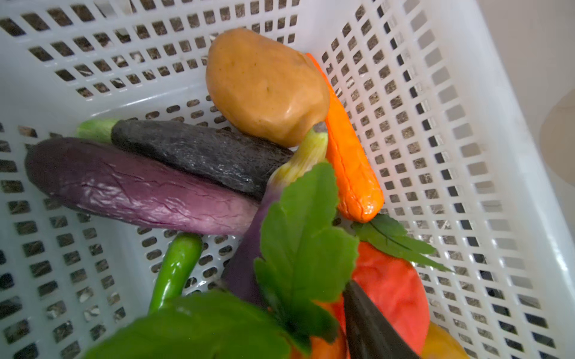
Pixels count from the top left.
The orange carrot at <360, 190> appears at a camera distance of 14.4 cm.
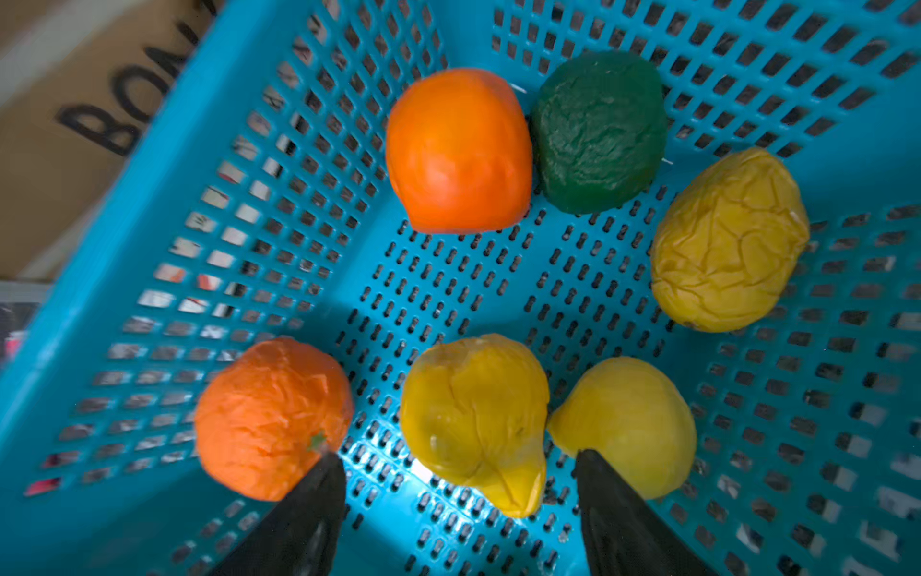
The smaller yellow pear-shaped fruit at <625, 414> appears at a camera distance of 13.1 cm.
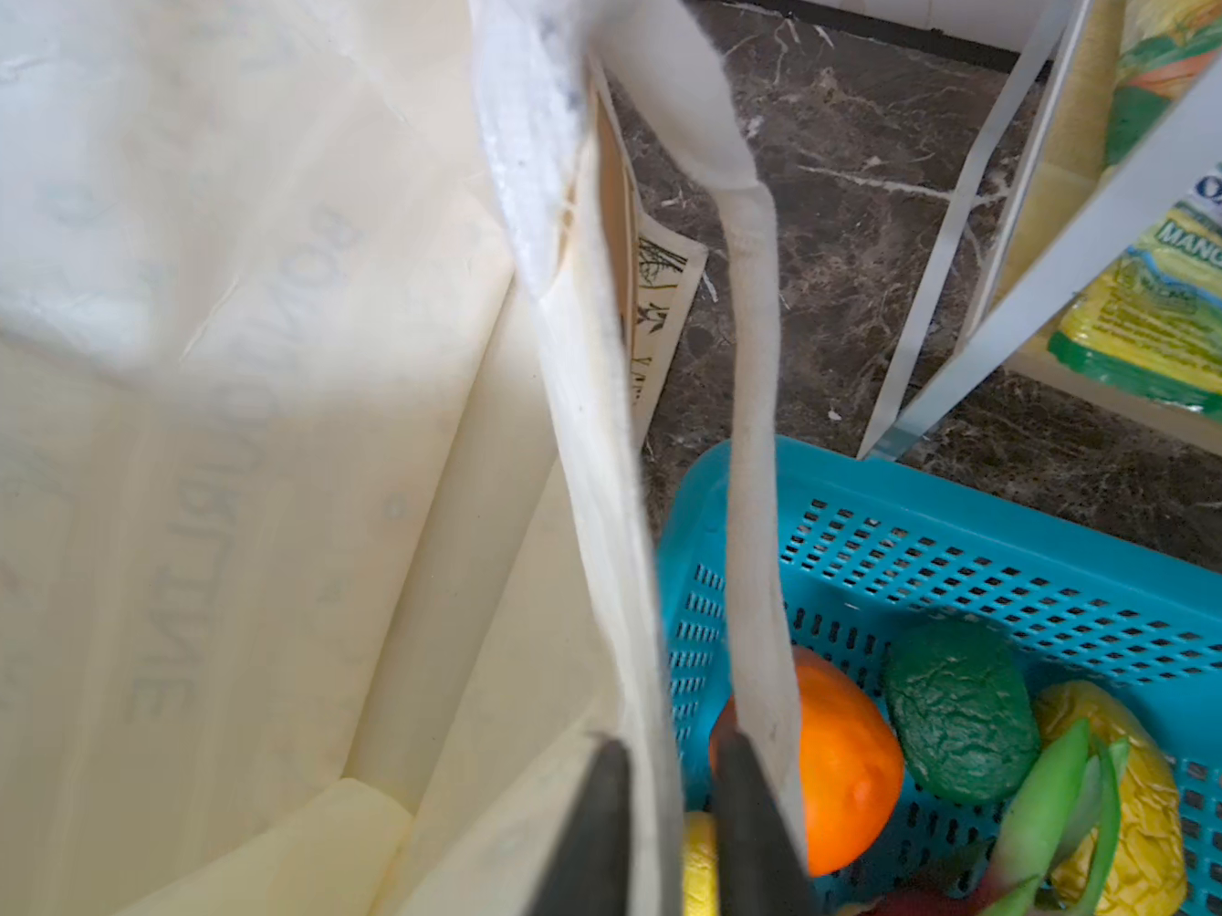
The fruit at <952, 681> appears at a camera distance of 24.3 cm.
